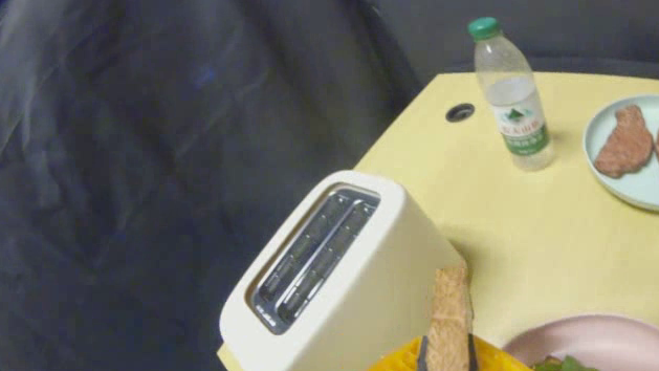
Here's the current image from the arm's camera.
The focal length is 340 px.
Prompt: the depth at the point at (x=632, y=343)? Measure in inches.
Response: ~6.7 in

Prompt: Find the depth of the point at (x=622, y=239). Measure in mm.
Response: ~250 mm

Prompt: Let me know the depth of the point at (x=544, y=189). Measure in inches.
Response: ~14.1 in

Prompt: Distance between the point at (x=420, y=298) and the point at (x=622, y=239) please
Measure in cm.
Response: ~22.4 cm

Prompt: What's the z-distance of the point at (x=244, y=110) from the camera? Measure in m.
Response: ~0.666 m

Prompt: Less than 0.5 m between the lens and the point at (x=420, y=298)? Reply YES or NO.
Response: YES

